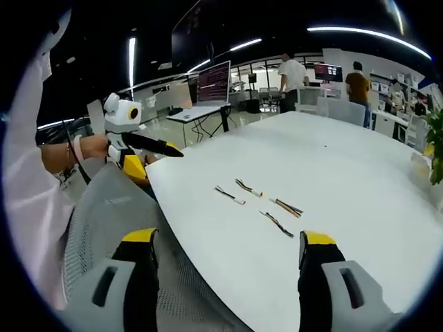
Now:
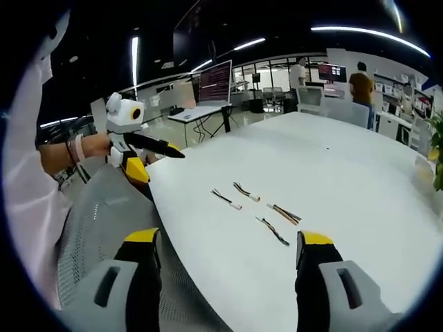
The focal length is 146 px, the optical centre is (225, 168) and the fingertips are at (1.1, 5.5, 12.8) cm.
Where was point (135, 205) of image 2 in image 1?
[138, 204]
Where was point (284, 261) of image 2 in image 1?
[287, 253]
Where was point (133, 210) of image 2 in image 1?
[136, 209]
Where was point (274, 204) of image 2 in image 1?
[277, 199]
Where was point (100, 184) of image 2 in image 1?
[103, 183]
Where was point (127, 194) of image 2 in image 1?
[129, 194]
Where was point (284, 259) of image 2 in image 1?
[288, 251]
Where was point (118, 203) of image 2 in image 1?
[121, 202]
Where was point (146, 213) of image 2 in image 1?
[149, 211]
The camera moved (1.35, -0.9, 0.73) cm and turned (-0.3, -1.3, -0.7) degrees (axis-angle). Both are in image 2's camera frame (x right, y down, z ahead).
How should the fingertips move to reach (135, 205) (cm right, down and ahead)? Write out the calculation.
Same point in image 1: (138, 204)
Lens distortion: too large to triangulate
Depth ≈ 26.8 cm
Right of the camera ≈ -19.8 cm
Down from the camera ≈ 8.3 cm
From the fingertips = (right, down, depth) − fingertips = (-19.8, 8.3, 26.8) − (1.1, 5.5, 12.8) = (-20.9, 2.8, 14.0) cm
Between the fingers? no
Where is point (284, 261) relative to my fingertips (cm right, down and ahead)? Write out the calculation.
Same point in image 1: (287, 253)
Lens distortion: too large to triangulate
Depth ≈ 18.5 cm
Right of the camera ≈ 9.3 cm
Down from the camera ≈ 14.8 cm
From the fingertips = (right, down, depth) − fingertips = (9.3, 14.8, 18.5) − (1.1, 5.5, 12.8) = (8.2, 9.3, 5.7) cm
Between the fingers? no
